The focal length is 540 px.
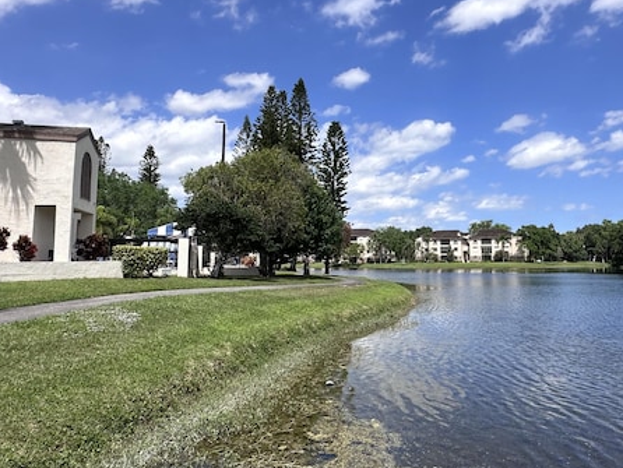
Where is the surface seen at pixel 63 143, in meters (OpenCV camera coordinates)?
(-11.04, -4.11, 25.00)

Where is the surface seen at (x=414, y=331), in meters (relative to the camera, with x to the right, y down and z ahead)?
(3.81, 3.59, 19.82)

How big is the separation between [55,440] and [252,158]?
31025 millimetres

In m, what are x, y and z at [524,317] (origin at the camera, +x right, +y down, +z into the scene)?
(9.77, 3.84, 24.16)

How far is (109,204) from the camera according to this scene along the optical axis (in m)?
66.5

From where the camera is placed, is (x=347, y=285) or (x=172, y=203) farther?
(x=172, y=203)

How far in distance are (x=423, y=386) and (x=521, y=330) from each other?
33.7ft

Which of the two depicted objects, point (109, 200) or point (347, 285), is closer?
point (347, 285)

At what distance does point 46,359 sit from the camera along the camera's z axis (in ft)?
30.8

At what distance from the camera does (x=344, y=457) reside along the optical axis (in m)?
7.05

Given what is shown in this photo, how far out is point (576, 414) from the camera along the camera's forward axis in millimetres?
9090

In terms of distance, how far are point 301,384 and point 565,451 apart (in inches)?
217

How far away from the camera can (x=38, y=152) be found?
2485 cm

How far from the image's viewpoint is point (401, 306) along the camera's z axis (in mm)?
28941

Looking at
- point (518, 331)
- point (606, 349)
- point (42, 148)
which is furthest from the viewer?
point (42, 148)

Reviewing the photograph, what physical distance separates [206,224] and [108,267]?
297 inches

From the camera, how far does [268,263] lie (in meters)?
37.8

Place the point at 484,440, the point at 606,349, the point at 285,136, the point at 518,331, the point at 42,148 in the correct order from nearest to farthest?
the point at 484,440
the point at 606,349
the point at 518,331
the point at 42,148
the point at 285,136

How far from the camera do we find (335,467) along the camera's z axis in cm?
671

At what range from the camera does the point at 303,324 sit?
17464 millimetres

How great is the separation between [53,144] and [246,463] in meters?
22.1

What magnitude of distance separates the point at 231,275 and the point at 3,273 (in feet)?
51.5

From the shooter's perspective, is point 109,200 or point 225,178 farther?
point 109,200
